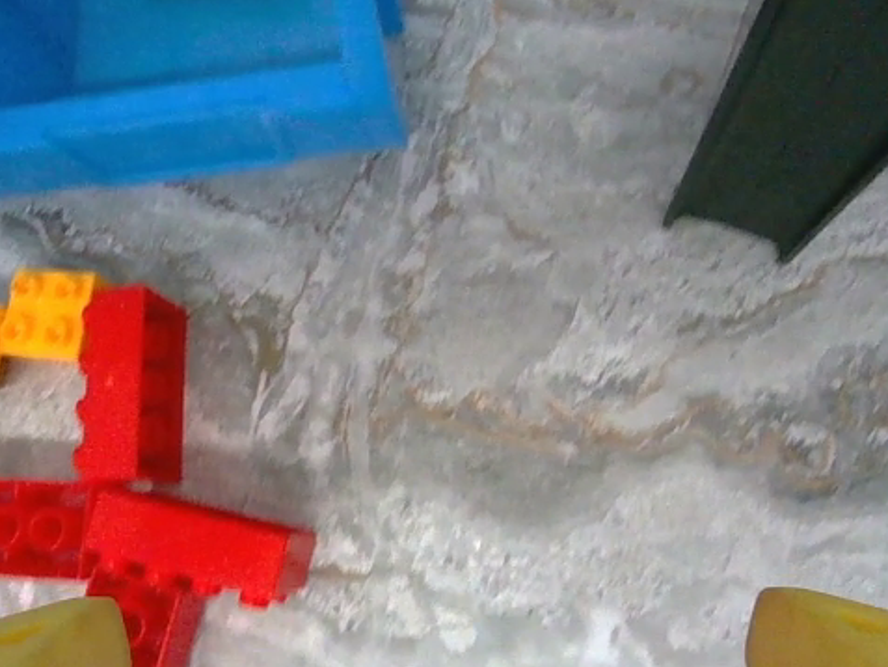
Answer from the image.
Which is closer to the gripper's fingertips, the yellow brick @ x=41, y=326 or the long red lego @ x=136, y=334?
A) the yellow brick
B) the long red lego
Answer: B) the long red lego
